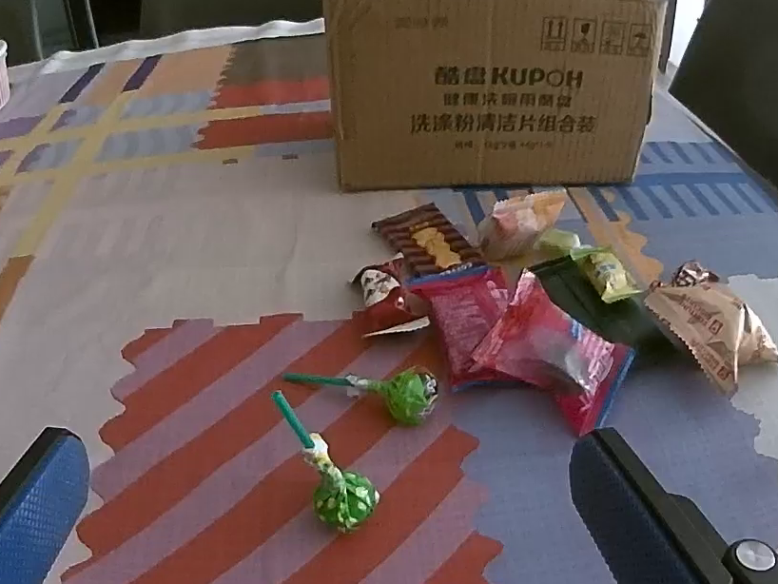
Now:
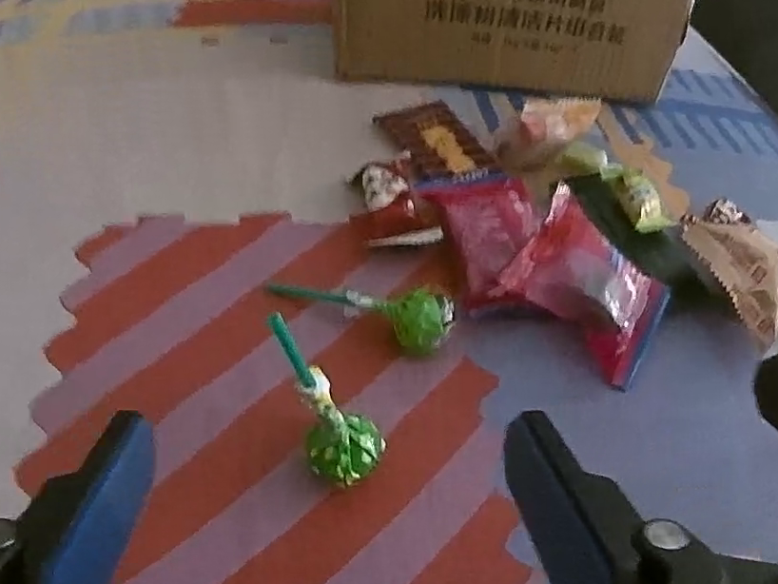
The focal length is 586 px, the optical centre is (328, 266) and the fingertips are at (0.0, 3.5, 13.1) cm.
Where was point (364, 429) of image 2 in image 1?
[359, 483]
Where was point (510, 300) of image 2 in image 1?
[486, 374]
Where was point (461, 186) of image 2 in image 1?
[446, 280]
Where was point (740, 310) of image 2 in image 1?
[700, 361]
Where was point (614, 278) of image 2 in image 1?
[574, 347]
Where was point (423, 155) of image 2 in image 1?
[415, 255]
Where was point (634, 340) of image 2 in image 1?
[598, 398]
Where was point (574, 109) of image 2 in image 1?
[542, 201]
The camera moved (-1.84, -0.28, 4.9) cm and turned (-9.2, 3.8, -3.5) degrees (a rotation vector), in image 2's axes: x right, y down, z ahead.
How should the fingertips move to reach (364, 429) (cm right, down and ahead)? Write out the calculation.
In image 1: (359, 483)
Lens distortion: small
Corrected for the turn = (359, 483) rotated by (9.2, -3.8, 3.5) degrees = (310, 381)
Disparity in x = 310 - 364 = -54 px
Pixels from centre = 310 - 328 = -18 px
Depth = (focal length × move right - pixels from centre × move ahead) / disparity = (586 × (-1.84) - (-18) × 4.9) / (-54) = (-1078.24 - (-88.2)) / (-54) = -990.04 / (-54) = 18.3 cm
Right of the camera ≈ 1.2 cm
Down from the camera ≈ 5.3 cm
From the fingertips = (right, down, depth) - fingertips = (1.2, 5.3, 18.3) - (0.0, 3.5, 13.1) = (1.2, 1.8, 5.2) cm
Between the fingers? no
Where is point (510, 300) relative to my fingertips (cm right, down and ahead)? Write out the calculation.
In image 1: (486, 374)
Lens distortion: small
Corrected for the turn = (486, 374) rotated by (9.2, -3.8, 3.5) degrees = (439, 286)
Disparity in x = 439 - 510 = -71 px
Pixels from centre = 439 - 328 = 111 px
Depth = (focal length × move right - pixels from centre × move ahead) / disparity = (586 × (-1.84) - 111 × 4.9) / (-71) = (-1078.24 - 543.9) / (-71) = -1622.14 / (-71) = 22.8 cm
Right of the camera ≈ 7.3 cm
Down from the camera ≈ 1.3 cm
From the fingertips = (right, down, depth) - fingertips = (7.3, 1.3, 22.8) - (0.0, 3.5, 13.1) = (7.3, -2.2, 9.7) cm
Between the fingers? no
